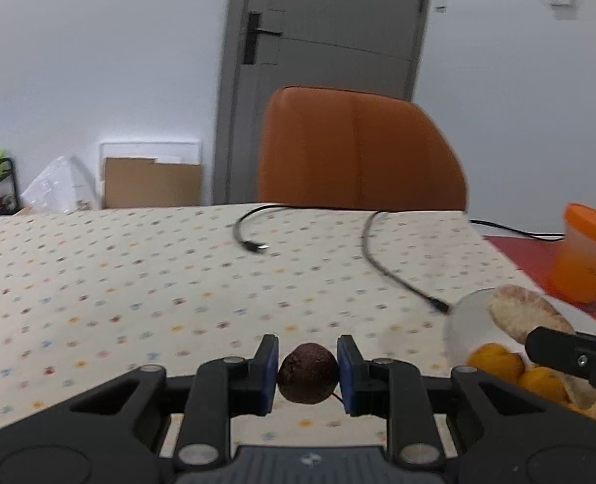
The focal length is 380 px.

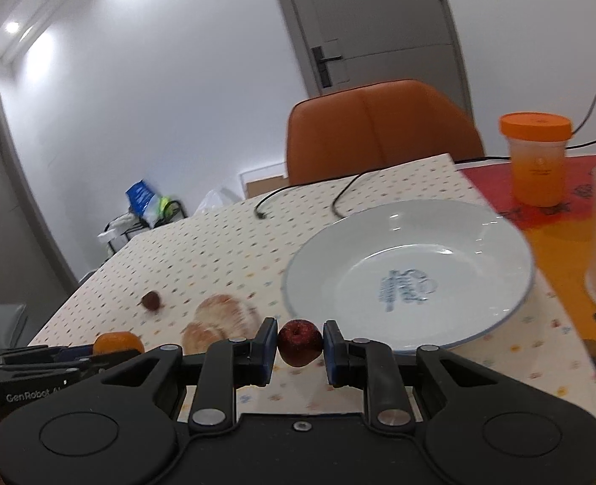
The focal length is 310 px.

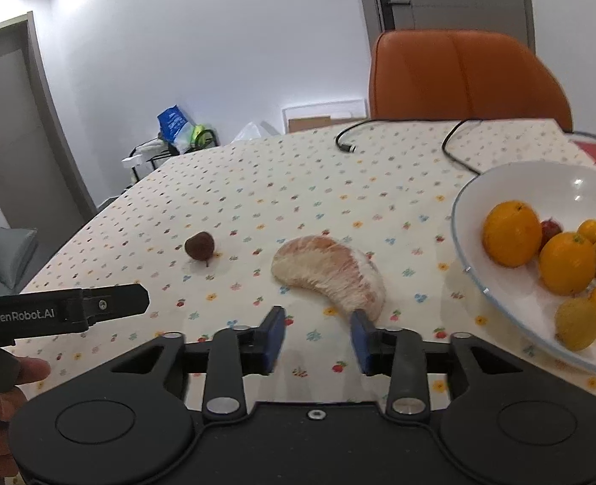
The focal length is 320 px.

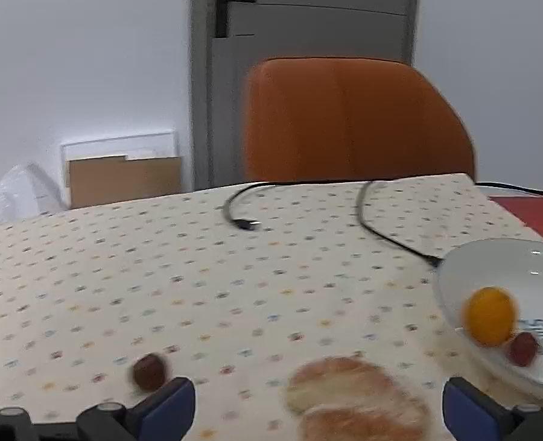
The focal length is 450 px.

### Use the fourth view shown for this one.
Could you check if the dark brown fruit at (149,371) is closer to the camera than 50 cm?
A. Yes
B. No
A

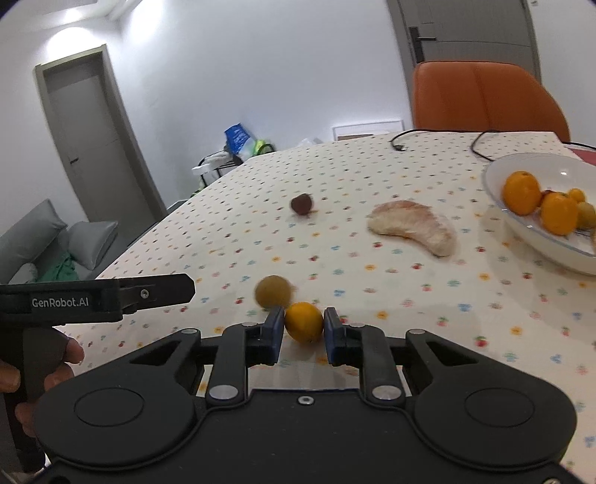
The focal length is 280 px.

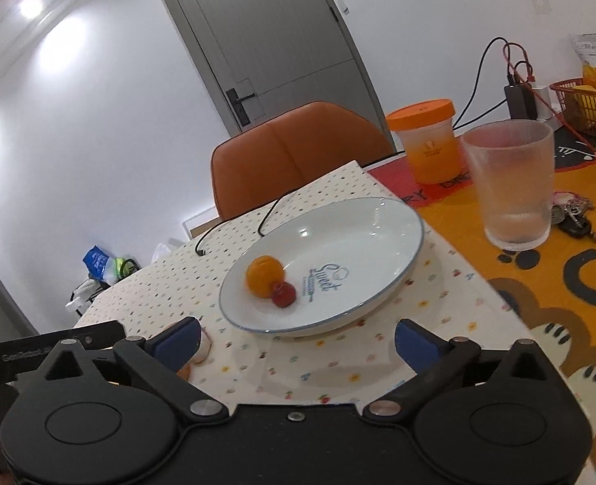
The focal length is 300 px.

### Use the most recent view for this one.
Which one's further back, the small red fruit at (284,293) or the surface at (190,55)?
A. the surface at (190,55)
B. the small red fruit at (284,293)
A

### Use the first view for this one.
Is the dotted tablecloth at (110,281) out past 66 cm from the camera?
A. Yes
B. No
B

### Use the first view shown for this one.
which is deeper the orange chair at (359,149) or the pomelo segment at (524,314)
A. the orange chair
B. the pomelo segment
A

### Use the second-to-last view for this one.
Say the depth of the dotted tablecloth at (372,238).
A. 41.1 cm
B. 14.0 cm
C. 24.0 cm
C

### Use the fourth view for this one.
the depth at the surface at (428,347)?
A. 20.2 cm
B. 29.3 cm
B

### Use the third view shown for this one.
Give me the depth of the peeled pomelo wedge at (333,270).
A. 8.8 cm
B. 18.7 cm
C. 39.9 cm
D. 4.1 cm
B

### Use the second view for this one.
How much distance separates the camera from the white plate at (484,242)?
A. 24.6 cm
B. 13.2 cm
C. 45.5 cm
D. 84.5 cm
A

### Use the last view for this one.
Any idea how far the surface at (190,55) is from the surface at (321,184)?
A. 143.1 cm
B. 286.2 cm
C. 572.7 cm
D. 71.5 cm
A

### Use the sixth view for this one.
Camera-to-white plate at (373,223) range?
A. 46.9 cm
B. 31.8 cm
B

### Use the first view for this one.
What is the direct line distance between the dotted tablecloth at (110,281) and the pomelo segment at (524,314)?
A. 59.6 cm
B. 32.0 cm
B

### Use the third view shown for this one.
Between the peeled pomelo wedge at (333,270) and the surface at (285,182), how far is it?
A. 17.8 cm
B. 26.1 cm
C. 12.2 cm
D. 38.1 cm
A

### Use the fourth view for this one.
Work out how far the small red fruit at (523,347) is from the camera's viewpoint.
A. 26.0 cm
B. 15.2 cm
A

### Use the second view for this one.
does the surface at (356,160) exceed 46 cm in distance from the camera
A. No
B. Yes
B

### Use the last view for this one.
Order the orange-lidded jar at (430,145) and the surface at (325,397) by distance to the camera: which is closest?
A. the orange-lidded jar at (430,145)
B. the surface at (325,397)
B

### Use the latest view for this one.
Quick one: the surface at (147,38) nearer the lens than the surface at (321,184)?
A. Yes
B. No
B

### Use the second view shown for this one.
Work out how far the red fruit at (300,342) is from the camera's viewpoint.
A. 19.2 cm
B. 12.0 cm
B

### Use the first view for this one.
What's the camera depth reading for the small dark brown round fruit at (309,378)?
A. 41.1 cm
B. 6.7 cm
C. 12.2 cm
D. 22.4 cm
C

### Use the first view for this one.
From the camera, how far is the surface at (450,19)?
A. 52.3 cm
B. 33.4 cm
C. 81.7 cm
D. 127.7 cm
D

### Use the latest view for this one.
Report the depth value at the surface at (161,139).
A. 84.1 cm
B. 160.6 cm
B

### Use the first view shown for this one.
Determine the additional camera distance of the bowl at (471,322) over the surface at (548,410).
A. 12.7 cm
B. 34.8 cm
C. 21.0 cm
C

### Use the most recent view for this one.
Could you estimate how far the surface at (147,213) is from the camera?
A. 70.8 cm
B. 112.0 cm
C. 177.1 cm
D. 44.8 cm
C

